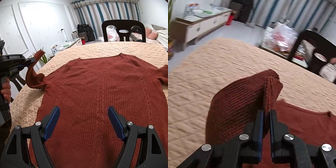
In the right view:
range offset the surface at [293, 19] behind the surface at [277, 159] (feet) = 11
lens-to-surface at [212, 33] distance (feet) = 7
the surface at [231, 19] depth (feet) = 9
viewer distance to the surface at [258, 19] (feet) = 12
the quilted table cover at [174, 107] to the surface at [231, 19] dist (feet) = 10
